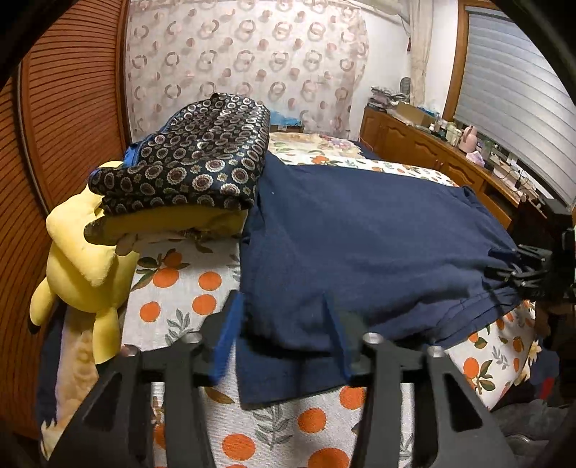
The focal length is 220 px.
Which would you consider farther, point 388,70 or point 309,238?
point 388,70

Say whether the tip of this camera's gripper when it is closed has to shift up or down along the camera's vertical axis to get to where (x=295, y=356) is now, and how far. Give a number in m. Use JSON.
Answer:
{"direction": "down", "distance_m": 0.043}

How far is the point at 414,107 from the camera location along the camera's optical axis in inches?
54.99

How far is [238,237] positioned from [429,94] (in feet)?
7.863

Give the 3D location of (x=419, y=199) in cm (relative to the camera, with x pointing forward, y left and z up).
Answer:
(32.4, -23.3, 7.3)

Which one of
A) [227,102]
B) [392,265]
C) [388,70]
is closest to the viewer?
[392,265]

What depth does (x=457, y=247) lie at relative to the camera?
0.243 meters

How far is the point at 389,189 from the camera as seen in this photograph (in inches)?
13.18

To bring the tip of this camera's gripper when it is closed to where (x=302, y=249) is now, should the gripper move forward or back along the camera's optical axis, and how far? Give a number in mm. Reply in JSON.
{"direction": "forward", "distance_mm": 78}

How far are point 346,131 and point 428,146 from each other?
97.4cm

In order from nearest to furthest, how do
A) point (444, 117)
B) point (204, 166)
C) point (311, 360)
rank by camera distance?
point (311, 360) < point (204, 166) < point (444, 117)

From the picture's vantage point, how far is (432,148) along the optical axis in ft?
4.158

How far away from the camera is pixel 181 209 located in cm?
18.0

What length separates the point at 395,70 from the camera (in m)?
1.612

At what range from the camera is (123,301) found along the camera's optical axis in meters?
0.365

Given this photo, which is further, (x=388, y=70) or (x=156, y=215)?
(x=388, y=70)

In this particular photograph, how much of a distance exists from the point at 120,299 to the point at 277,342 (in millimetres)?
394

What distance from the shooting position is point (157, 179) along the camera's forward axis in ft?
0.510

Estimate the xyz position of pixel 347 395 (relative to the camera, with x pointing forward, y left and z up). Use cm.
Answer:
(12.2, -4.5, -10.5)

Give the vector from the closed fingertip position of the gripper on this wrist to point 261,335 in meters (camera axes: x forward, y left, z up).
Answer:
(0.009, 0.014, -0.027)

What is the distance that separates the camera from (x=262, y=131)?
269mm

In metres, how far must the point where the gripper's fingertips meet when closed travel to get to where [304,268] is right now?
0.057

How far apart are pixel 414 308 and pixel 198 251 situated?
20.8 centimetres

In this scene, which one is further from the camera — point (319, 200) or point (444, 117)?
point (444, 117)

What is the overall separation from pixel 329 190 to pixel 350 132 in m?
2.215

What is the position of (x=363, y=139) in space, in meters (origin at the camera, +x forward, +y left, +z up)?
(2.080, -0.859, 1.090)

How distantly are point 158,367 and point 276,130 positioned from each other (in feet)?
6.291
